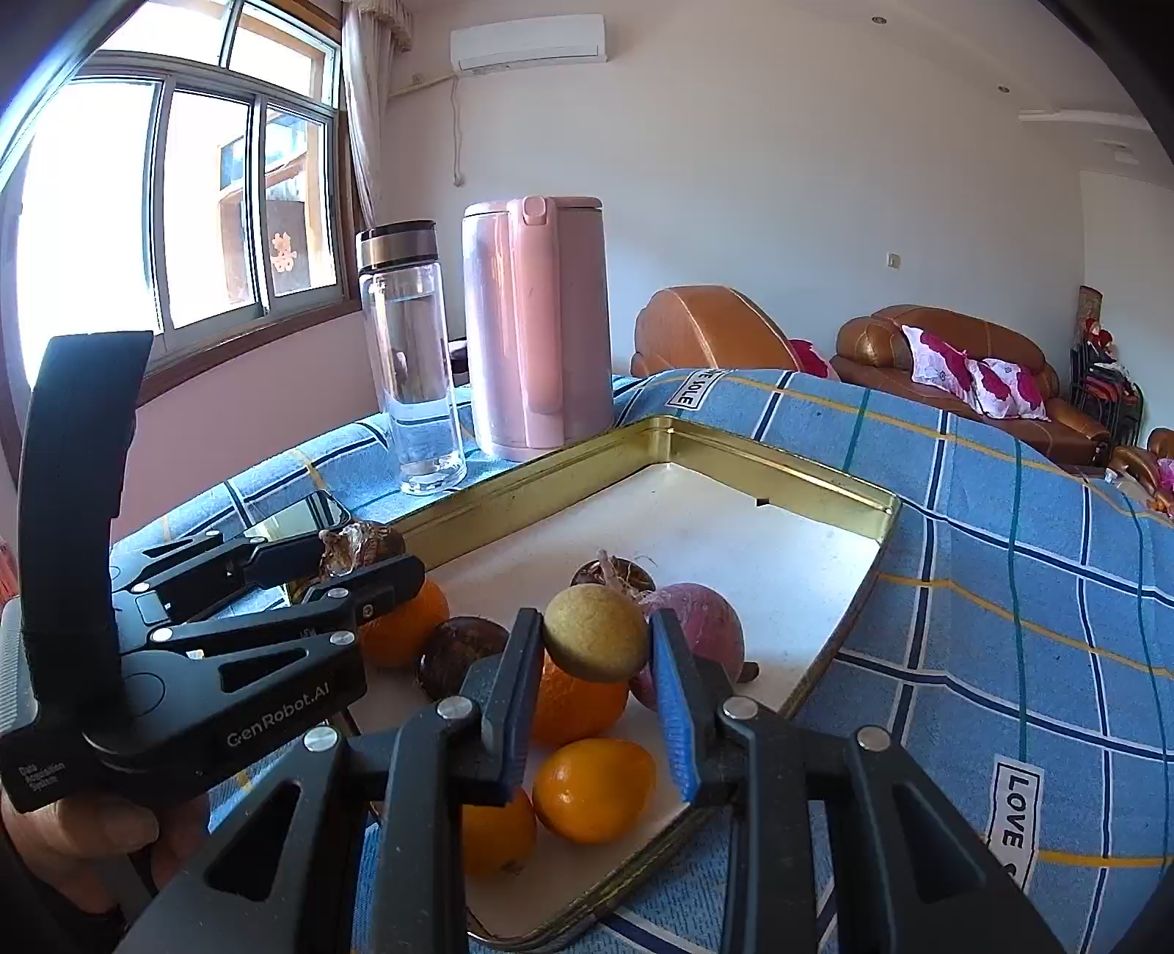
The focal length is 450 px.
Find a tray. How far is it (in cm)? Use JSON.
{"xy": [772, 528], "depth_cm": 27.5}
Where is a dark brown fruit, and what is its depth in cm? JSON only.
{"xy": [462, 641], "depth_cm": 16.9}
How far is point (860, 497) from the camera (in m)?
0.243
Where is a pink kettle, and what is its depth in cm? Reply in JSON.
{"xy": [536, 273], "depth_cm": 26.1}
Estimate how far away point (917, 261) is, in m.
1.954
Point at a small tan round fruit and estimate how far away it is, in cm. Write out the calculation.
Pixel: (596, 634)
Endpoints: (546, 633), (647, 633)
Size in the image = 647 − 546 = 101 px
Actual size ≈ 2.5 cm
Depth = focal length × actual size / size in the image = 450 × 2.5 / 101 = 11.1 cm
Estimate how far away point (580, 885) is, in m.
0.108
